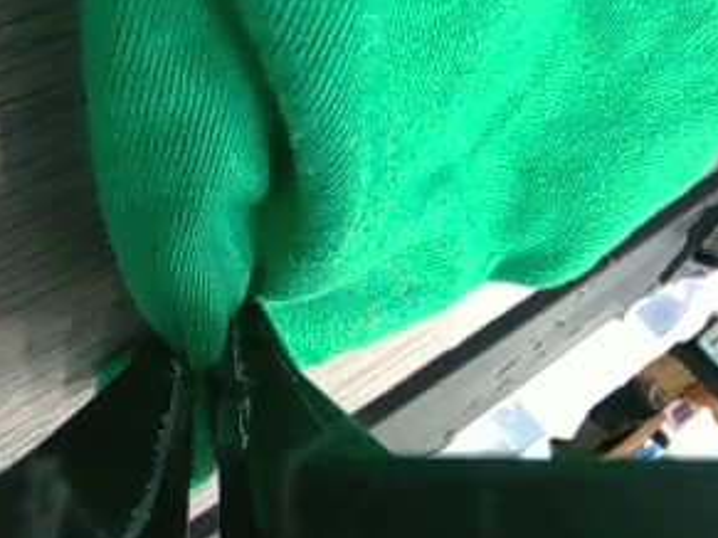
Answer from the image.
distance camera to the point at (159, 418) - 9 centimeters
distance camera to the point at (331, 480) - 4 centimeters
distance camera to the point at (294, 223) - 12 centimeters
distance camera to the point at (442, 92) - 13 centimeters
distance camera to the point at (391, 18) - 11 centimeters
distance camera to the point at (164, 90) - 9 centimeters
